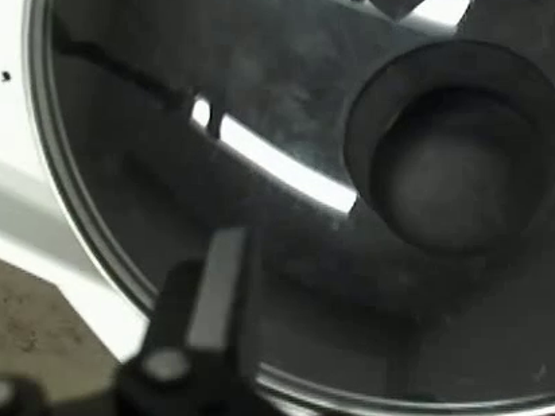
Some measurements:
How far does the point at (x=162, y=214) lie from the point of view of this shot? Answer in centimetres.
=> About 35.3 cm.
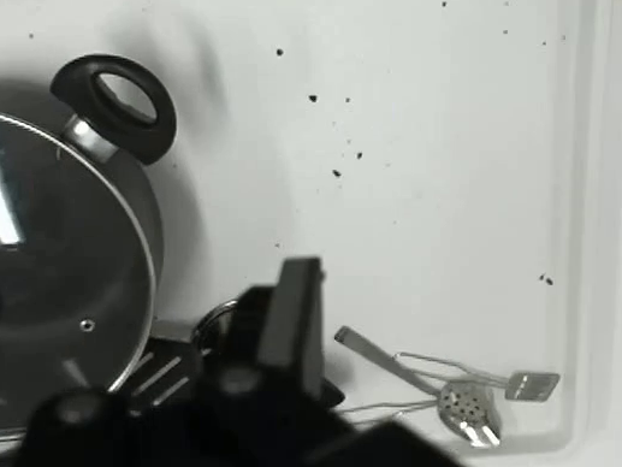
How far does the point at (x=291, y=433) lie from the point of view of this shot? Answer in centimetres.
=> About 10.8 cm.
